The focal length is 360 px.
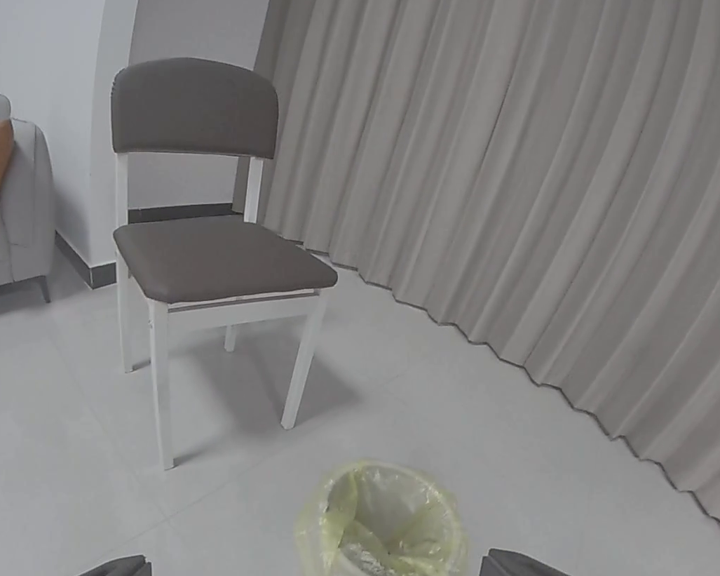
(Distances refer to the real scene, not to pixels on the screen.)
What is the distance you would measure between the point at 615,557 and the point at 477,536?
1.682 ft

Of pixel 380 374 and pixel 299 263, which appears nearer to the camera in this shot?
pixel 299 263

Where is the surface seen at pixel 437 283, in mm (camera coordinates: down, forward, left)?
(-27, 1847, -385)

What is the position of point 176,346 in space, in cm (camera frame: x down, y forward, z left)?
(16.7, 105.4, 58.2)

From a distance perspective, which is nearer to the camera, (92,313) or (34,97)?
(92,313)

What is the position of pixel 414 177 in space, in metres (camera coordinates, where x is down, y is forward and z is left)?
(-0.544, 1.812, -0.270)

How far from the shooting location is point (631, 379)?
4.345ft

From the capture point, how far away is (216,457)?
0.728m

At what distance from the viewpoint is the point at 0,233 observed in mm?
814

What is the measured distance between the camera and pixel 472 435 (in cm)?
109.9

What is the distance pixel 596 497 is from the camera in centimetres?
100.0

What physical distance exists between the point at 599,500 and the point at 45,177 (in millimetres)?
2091

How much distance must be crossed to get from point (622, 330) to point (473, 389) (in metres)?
0.673

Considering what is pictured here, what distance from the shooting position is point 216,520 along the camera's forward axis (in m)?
0.583

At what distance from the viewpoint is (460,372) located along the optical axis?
1.442 meters

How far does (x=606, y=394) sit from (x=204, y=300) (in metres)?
1.642

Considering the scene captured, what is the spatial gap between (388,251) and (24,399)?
5.515 ft

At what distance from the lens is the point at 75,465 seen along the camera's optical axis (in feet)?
1.857

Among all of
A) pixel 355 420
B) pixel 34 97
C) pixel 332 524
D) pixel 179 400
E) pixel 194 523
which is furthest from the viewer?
pixel 34 97

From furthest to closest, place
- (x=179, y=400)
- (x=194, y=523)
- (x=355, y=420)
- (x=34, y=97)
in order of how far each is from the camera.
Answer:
(x=34, y=97)
(x=355, y=420)
(x=179, y=400)
(x=194, y=523)

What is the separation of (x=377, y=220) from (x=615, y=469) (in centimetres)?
158.0

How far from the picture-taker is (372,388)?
1.168m

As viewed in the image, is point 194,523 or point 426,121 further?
point 426,121
